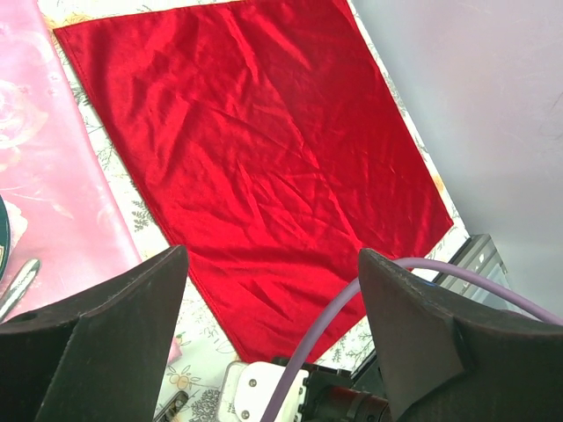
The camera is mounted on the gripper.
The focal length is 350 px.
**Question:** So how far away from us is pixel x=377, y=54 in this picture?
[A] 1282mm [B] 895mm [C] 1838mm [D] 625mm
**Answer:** [D]

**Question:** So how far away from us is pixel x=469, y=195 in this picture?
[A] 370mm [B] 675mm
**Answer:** [B]

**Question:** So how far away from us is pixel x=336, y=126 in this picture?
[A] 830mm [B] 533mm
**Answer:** [B]

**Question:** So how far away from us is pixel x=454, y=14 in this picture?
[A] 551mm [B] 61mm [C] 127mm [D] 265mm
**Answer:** [A]

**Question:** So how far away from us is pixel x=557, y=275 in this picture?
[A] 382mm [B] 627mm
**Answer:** [B]

